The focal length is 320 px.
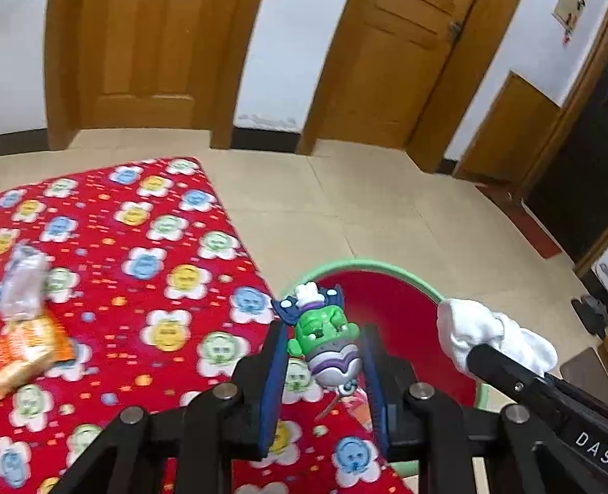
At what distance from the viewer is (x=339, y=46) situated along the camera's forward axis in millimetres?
1252

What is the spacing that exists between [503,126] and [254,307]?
2236mm

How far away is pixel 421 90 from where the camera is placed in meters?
1.77

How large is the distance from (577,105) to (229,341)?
2.73 m

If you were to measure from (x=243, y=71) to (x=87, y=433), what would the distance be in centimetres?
142.8

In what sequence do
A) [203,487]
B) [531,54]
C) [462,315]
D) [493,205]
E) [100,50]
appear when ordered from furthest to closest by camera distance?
[493,205]
[531,54]
[100,50]
[462,315]
[203,487]

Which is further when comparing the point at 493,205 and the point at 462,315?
the point at 493,205

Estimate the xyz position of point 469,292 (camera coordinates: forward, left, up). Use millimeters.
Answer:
(1216, -704, -196)

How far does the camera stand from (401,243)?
1335 millimetres

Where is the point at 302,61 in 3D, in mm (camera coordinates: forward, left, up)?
(1280, 20, 847)

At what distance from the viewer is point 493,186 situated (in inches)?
85.31

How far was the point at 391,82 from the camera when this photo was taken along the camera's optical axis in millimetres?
1694

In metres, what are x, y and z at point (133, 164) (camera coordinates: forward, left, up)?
(0.357, 0.220, 0.105)

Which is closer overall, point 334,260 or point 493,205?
point 334,260

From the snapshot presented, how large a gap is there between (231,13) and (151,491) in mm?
1633

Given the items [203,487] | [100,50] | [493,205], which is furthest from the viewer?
[493,205]

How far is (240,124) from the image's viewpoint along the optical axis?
4.750 feet

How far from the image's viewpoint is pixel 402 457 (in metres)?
0.06

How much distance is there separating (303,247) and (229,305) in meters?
0.92

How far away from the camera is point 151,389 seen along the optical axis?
0.18 m

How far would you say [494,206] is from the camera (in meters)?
1.93

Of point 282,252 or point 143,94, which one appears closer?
point 282,252

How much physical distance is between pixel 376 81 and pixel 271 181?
0.92 metres
